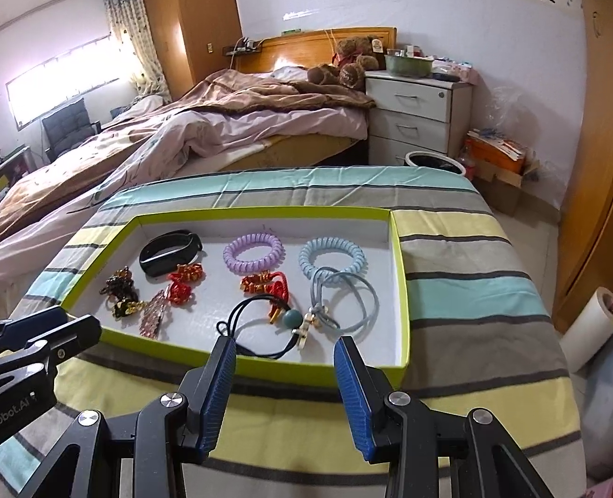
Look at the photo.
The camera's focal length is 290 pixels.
Range to the spot at x=329, y=394? Give it in millimeters.

Depth: 156 millimetres.

Tell me how far into the scene the spot at x=242, y=259 sits, measured from the camera. Give it in millimeters.

That's 256 millimetres.

What depth would a depth sensor at the camera report for the spot at x=248, y=90? Give it in millimeters.

Somewhere near 1209 millimetres.

